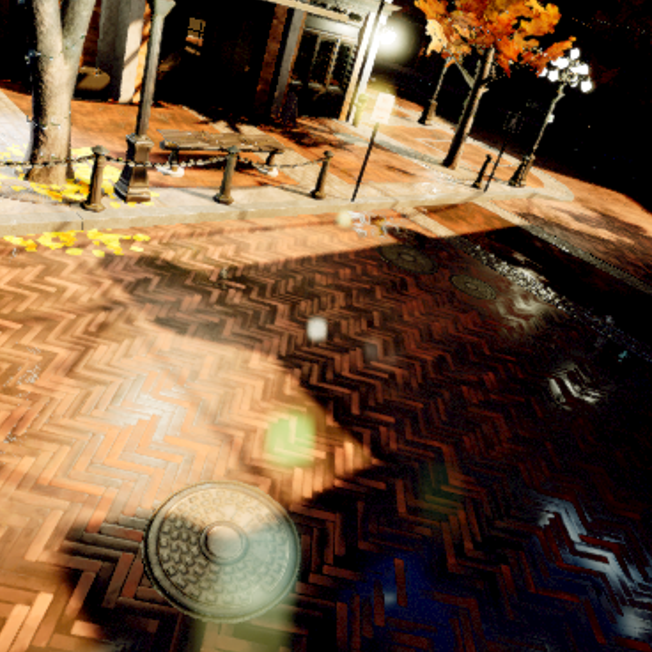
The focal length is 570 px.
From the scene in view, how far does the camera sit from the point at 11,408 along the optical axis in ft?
14.4

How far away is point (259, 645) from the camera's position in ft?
11.5

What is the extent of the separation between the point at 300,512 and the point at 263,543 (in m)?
0.40

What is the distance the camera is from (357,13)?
14.5m

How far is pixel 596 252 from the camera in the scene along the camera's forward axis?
1238cm

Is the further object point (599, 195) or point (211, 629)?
point (599, 195)

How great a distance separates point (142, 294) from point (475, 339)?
4151mm

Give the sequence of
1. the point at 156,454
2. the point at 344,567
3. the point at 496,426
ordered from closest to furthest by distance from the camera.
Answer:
the point at 344,567 → the point at 156,454 → the point at 496,426

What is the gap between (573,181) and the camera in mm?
19315

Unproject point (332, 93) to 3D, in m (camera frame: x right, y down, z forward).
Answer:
(0.18, -6.70, 15.54)

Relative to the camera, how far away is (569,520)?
5.11 meters

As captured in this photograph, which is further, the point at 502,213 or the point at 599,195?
the point at 599,195

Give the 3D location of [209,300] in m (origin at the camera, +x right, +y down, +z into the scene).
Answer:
(-1.30, -0.32, 6.40)

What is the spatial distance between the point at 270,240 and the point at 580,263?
682cm

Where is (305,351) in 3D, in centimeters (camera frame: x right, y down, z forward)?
(-21, 24, 609)

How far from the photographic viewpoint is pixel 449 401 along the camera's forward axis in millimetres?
6074

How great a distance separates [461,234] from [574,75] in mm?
7222

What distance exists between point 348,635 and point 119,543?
60.4 inches

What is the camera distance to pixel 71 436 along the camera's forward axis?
433cm

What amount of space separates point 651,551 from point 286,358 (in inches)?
144

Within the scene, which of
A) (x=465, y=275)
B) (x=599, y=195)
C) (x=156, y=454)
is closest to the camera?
(x=156, y=454)

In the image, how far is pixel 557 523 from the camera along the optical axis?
5025 mm

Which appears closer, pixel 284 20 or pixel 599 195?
pixel 284 20
